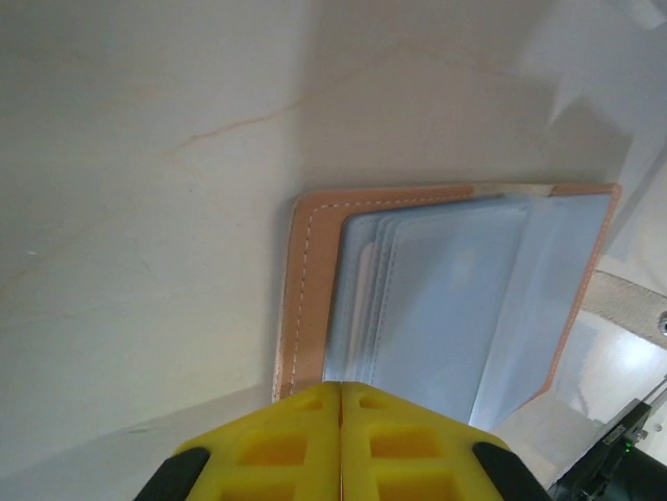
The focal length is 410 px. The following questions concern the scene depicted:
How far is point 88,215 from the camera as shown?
62 mm

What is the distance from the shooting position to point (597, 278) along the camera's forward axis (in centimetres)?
18.8

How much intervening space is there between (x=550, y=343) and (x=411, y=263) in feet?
0.384

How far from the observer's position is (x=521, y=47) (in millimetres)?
110

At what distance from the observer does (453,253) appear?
0.355 feet

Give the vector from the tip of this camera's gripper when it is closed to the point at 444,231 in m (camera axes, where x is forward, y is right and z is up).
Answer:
(0.009, 0.026, 0.040)

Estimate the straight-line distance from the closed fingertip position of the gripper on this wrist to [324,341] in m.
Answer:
0.014

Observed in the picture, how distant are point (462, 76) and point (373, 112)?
2.9 centimetres

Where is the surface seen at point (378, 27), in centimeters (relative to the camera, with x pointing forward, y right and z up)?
(8.1, 0.9, 4.4)

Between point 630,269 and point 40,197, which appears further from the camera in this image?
point 630,269

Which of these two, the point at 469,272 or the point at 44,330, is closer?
the point at 44,330

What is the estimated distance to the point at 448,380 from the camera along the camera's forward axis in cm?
12.9

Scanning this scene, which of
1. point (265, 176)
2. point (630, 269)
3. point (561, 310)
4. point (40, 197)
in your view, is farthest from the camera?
point (630, 269)

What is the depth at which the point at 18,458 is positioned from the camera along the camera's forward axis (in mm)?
68

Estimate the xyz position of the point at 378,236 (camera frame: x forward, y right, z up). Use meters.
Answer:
(0.090, 0.010, 0.003)

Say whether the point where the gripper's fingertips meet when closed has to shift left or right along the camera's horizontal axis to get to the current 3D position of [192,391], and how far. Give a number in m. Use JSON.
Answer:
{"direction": "left", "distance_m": 0.031}

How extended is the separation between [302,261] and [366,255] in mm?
15

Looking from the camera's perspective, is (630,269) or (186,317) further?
(630,269)

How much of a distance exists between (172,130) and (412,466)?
63 millimetres

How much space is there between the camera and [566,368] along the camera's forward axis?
0.236 m

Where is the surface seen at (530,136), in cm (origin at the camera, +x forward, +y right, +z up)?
(12.8, 6.2, 3.6)

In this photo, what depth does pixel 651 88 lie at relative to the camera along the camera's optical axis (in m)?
0.170

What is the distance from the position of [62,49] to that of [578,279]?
0.619 ft

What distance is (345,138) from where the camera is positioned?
0.086 metres

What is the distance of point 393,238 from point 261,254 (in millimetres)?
30

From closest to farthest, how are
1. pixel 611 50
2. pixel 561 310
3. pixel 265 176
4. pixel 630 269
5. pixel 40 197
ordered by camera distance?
pixel 40 197 < pixel 265 176 < pixel 611 50 < pixel 561 310 < pixel 630 269

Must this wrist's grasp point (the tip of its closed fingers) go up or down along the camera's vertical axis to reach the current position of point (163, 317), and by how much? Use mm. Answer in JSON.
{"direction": "up", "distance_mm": 22}
